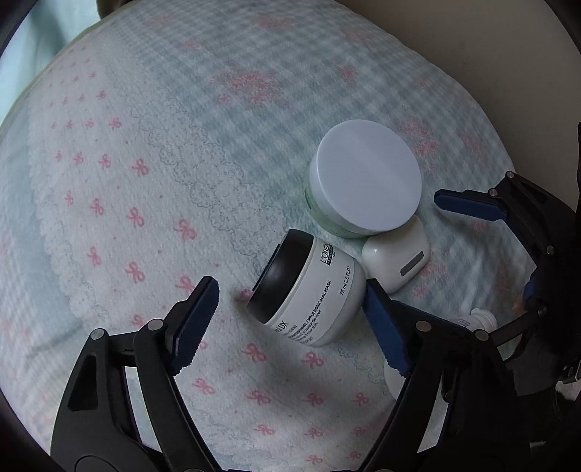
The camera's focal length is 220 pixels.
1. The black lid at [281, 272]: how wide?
The span of the black lid at [281, 272] from edge to edge is 1.4 cm.
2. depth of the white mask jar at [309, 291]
Looking through the camera, the white mask jar at [309, 291] is about 9.0 cm away.
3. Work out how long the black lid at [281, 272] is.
In real life, the black lid at [281, 272] is about 4.7 cm long.
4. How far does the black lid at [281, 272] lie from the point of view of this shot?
The distance from the camera to the black lid at [281, 272] is 9.3 cm.
